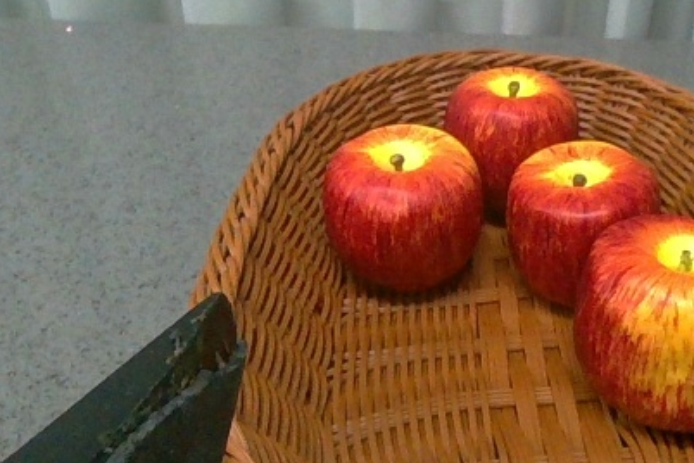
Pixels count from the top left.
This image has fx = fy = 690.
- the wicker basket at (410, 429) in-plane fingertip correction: Left: 0.023m, down: 0.137m
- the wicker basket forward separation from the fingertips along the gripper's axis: 0.087m
